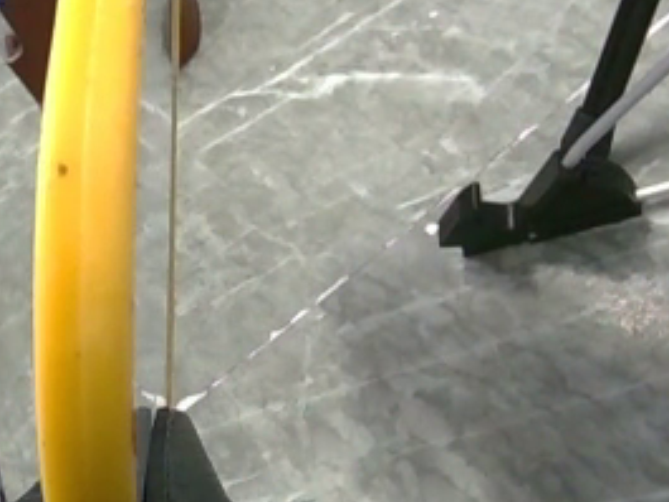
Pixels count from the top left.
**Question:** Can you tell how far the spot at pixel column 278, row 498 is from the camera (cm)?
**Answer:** 41.0

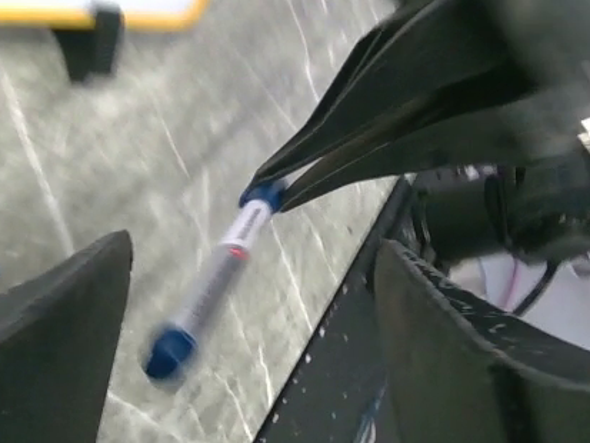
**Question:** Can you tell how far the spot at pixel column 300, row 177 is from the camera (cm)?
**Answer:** 22.4

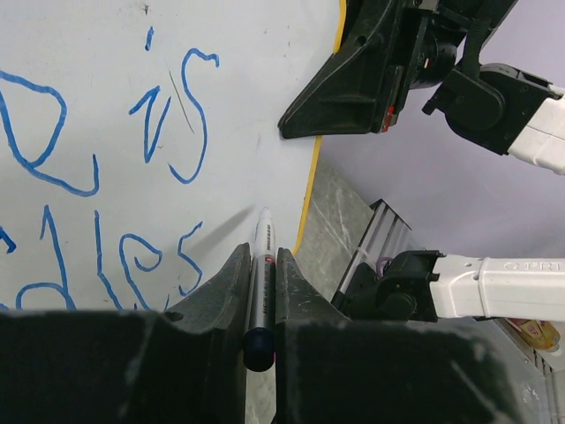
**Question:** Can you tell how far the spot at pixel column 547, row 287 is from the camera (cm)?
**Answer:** 32.9

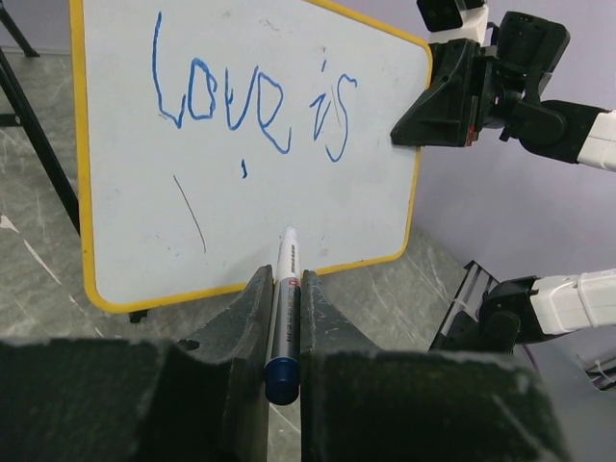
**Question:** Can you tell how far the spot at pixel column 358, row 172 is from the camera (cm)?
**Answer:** 33.6

